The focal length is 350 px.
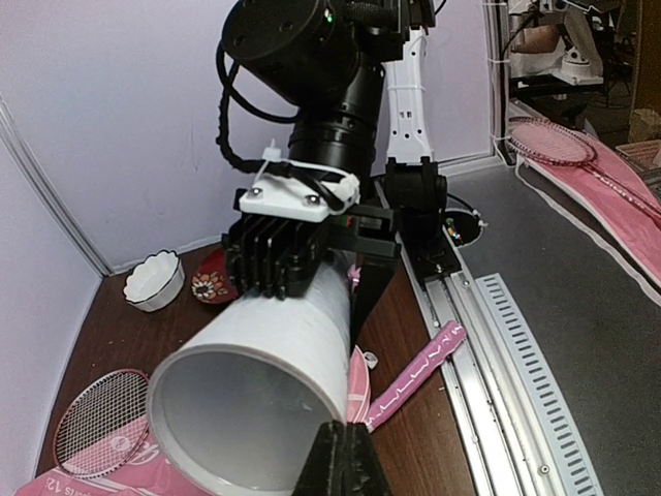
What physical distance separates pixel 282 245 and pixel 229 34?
11.8cm

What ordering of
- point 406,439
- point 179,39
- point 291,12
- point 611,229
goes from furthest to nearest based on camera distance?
point 179,39, point 611,229, point 406,439, point 291,12

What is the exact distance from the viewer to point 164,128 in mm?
598

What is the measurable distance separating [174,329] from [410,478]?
0.452 metres

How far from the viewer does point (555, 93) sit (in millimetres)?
929

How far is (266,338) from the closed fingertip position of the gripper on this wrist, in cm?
3.8

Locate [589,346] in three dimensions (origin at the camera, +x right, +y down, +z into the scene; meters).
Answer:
(0.313, 0.110, 0.350)

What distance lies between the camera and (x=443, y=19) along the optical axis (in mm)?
511

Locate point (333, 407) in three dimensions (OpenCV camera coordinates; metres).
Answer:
(-0.002, 0.041, 0.089)

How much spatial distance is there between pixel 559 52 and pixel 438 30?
0.782 m

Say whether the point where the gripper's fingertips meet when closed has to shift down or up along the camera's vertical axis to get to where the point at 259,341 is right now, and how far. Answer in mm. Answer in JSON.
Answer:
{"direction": "up", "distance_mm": 30}

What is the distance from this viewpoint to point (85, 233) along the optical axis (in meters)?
0.719

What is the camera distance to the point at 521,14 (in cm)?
48.9

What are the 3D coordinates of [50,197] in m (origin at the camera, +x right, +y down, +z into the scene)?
(-0.687, -0.145, 0.618)

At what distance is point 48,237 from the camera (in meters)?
0.613

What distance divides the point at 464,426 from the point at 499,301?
18.2 centimetres

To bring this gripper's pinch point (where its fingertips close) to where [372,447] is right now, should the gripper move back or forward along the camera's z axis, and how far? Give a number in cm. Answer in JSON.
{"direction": "back", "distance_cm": 1.7}

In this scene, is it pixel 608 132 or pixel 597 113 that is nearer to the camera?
pixel 608 132

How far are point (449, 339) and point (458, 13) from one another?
562 mm

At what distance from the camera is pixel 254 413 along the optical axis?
0.123 m

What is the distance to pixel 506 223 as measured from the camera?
0.540 m

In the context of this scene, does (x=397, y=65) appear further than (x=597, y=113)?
No

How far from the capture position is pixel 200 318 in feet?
1.831

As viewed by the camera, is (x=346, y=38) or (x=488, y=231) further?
(x=488, y=231)

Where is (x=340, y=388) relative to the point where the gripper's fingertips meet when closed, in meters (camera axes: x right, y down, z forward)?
(-0.001, -0.014, 0.008)

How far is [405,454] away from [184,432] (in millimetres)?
301

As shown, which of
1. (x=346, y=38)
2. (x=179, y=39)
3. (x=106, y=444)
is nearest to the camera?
(x=346, y=38)
